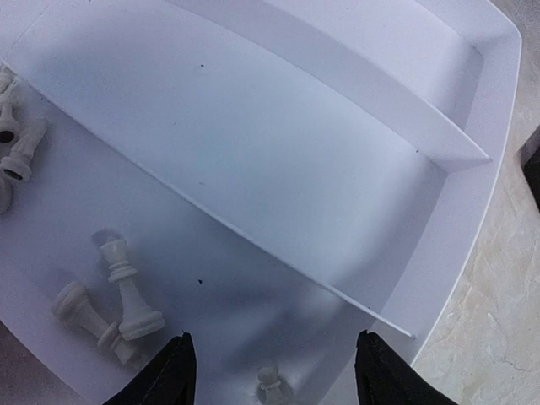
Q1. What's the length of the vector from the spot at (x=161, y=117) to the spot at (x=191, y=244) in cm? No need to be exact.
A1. Approximately 6 cm

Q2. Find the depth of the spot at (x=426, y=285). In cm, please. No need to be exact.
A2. Approximately 11 cm

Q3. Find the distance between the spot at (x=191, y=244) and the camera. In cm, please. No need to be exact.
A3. Approximately 12 cm

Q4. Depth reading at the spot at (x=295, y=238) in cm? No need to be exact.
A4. Approximately 12 cm

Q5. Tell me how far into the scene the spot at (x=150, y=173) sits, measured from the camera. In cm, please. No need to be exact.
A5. Approximately 12 cm

